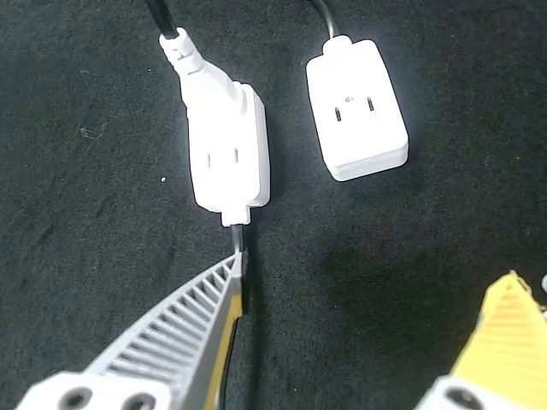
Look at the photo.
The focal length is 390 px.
| the white plug @ (361, 131)_width (centimetres) | 2.9 |
| depth reading for the white plug @ (361, 131) (centimetres) | 14.0 |
| the white plug @ (361, 131) len (centimetres) | 5.6 |
